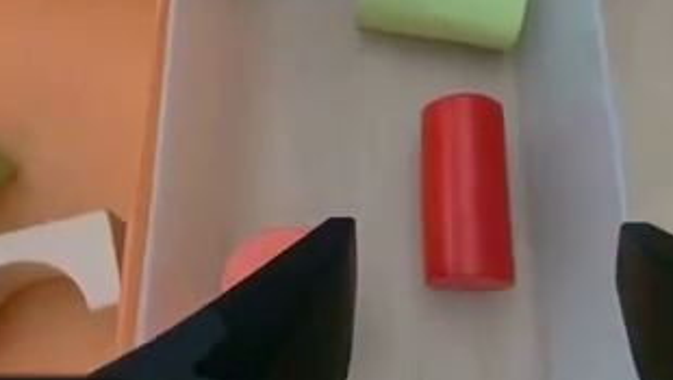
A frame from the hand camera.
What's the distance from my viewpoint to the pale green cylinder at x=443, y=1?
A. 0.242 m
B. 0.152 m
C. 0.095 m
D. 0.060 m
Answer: A
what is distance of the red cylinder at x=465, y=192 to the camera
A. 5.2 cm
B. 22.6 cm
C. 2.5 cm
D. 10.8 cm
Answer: B
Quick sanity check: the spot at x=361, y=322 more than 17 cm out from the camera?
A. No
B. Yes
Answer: B
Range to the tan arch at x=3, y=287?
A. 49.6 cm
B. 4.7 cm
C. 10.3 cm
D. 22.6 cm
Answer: D
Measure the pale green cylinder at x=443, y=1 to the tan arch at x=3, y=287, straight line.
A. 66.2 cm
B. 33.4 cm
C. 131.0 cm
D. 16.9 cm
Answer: D
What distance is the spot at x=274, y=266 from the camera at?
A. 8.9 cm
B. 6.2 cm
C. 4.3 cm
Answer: A
